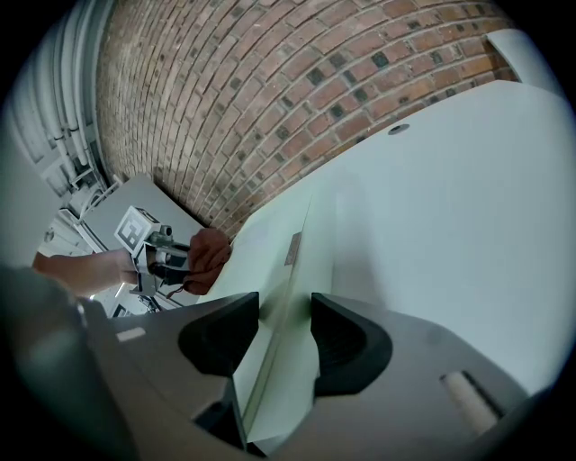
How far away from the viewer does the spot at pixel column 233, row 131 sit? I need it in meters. 0.430
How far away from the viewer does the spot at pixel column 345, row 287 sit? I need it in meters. 0.130
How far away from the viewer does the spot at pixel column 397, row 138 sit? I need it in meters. 0.219
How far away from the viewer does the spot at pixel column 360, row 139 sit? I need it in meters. 0.350
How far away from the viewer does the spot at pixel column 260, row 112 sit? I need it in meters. 0.363
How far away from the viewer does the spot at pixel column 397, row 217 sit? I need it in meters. 0.132
